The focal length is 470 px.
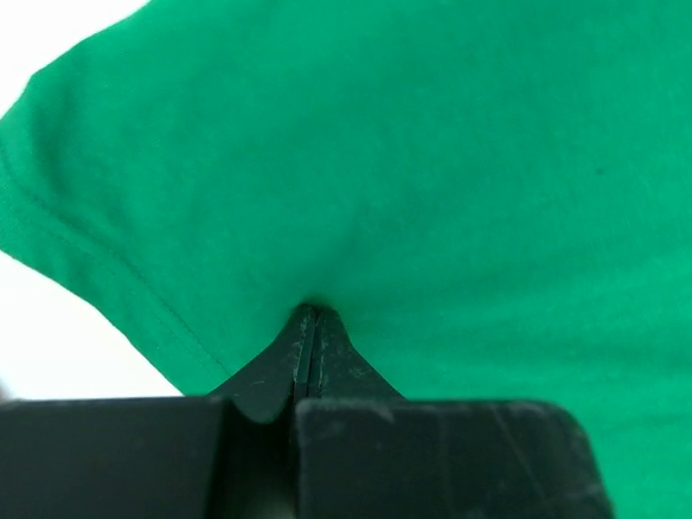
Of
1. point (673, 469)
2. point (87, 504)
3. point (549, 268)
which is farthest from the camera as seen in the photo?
point (673, 469)

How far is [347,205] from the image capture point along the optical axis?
0.134 metres

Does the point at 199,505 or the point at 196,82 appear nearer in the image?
the point at 199,505

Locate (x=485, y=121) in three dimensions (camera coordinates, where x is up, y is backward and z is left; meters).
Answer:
(0.037, -0.123, -0.037)

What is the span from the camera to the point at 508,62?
0.382ft

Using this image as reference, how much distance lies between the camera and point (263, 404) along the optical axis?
71 mm

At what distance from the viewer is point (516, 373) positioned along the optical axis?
0.512ft

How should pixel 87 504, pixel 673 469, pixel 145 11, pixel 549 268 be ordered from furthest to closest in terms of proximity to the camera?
pixel 673 469 → pixel 549 268 → pixel 145 11 → pixel 87 504

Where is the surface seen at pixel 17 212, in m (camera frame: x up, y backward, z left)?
(0.015, -0.142, 0.103)

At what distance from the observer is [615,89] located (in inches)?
4.61

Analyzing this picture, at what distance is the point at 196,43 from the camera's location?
4.70 inches

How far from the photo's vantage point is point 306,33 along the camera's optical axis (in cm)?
11.7

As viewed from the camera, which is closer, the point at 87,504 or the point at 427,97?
the point at 87,504

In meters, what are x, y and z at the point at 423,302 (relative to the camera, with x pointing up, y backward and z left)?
(-0.014, -0.146, -0.024)

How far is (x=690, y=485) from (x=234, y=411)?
0.206 meters

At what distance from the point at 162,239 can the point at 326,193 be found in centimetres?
5.4

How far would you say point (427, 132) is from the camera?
12.5 centimetres

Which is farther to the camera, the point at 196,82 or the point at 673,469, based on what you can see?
the point at 673,469

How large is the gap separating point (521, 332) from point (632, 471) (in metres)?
0.080

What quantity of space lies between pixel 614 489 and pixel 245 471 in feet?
0.608

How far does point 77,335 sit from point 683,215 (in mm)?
197

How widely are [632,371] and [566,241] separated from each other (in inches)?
2.15

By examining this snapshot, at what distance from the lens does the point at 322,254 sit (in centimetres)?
14.2
